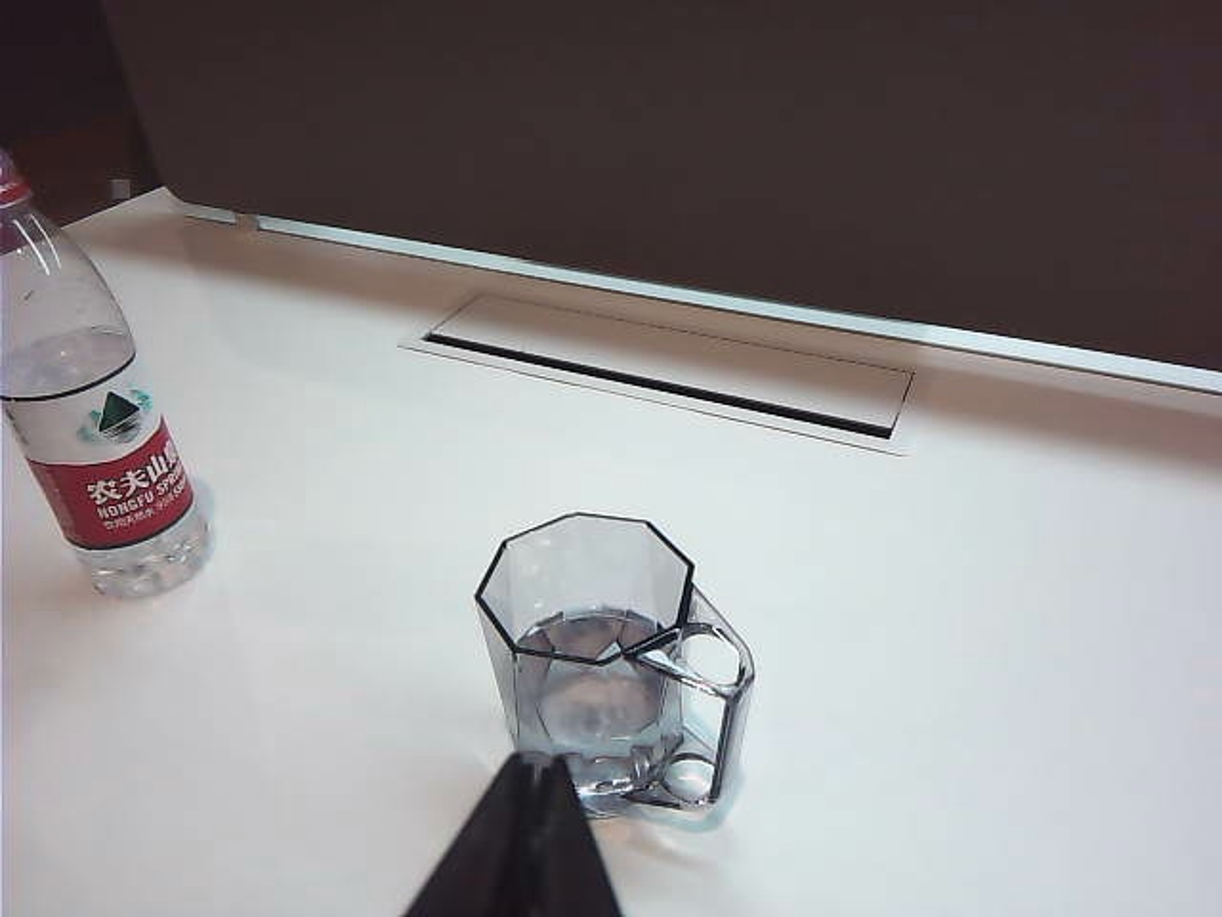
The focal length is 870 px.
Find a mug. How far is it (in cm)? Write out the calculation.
Pixel: (596, 612)
Edge pixels: (583, 515), (659, 805)
Apparent size = sqrt((659 - 583)^2 + (805 - 515)^2) = 300 px
True size ≈ 12.0 cm
Depth = focal length * true size / apparent size = 870 * 12.0 / 300 = 34.8 cm
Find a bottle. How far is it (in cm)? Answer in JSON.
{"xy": [79, 400], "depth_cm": 39.9}
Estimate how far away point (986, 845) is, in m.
0.344
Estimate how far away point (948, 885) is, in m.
0.331
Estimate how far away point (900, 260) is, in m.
0.634
